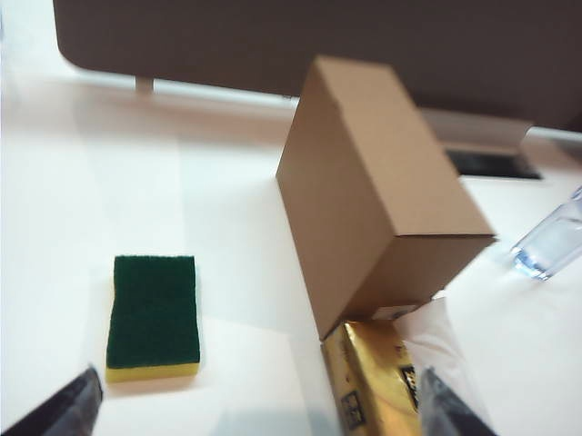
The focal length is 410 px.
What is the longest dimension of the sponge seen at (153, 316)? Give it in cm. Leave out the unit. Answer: 10.6
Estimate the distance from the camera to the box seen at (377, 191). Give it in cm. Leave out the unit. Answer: 31.4
